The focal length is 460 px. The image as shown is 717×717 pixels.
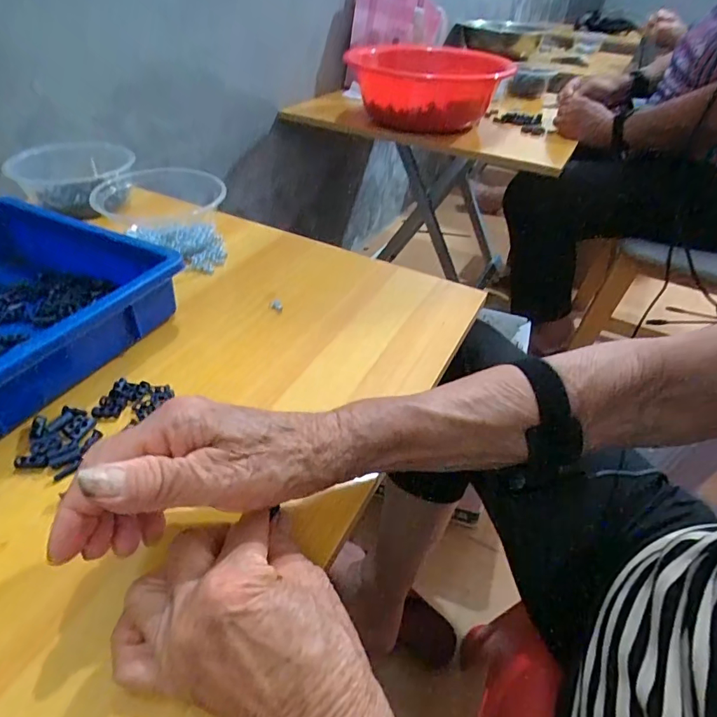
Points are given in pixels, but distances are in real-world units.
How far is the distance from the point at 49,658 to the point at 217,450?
13.6 cm

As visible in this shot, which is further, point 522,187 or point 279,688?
point 522,187

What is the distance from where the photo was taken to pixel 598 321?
1028mm

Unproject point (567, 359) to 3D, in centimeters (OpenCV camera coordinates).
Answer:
(13.4, 0.1, 29.8)

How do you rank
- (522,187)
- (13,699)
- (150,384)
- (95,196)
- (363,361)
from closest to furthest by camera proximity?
(13,699) < (150,384) < (363,361) < (95,196) < (522,187)

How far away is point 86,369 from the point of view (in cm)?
36.8

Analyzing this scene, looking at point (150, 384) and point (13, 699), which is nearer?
point (13, 699)

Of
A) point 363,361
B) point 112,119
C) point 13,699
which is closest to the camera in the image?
point 13,699

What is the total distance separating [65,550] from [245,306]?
283mm

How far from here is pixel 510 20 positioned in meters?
1.821

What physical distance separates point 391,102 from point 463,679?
0.973 metres

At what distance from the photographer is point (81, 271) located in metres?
0.451

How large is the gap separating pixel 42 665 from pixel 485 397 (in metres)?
0.266

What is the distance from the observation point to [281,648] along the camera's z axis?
0.189 metres

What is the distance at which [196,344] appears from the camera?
411 mm

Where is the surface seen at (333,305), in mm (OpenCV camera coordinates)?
(-25, -53, 461)

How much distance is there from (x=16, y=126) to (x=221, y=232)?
267 millimetres

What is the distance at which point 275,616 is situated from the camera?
0.194 metres

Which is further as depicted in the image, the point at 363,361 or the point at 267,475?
the point at 363,361

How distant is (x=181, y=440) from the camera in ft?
0.708

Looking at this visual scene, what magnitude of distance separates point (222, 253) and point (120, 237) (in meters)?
0.119

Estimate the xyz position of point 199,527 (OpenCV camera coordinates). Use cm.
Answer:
(-8.2, 8.7, 23.7)

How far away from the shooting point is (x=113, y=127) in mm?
657
